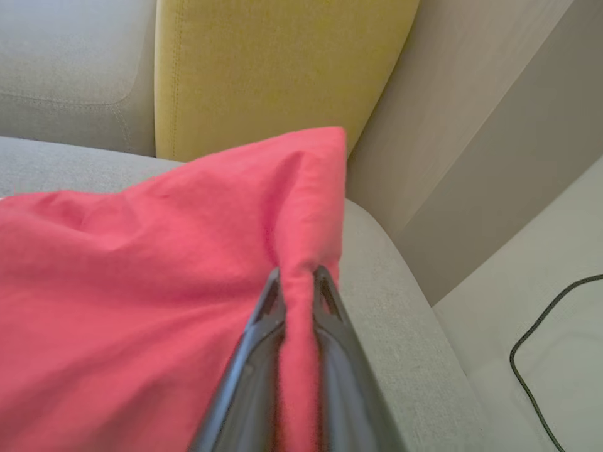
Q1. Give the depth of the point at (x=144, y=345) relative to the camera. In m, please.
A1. About 0.095 m

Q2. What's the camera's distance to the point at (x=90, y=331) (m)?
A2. About 0.101 m

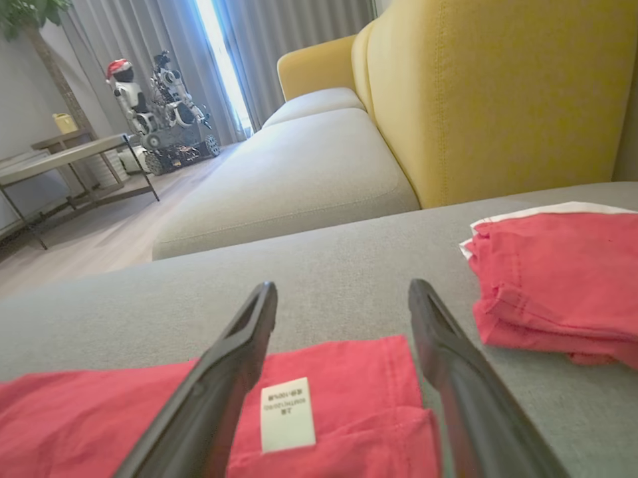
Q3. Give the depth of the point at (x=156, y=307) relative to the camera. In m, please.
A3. About 0.352 m

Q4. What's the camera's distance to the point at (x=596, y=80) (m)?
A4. About 0.445 m

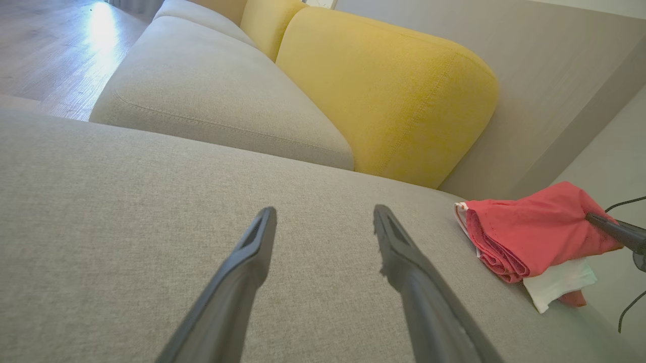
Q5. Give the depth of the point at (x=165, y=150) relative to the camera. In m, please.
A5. About 0.267 m

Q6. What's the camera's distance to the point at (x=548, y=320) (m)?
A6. About 0.303 m

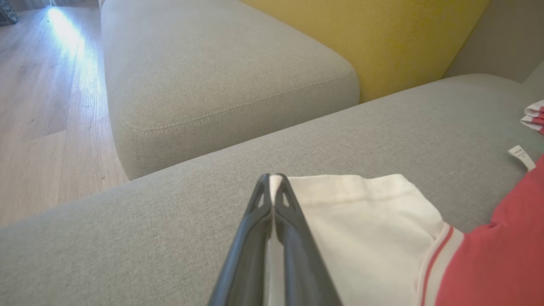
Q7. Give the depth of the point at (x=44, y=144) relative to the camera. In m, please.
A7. About 0.754 m

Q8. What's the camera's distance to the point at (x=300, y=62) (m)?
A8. About 0.468 m

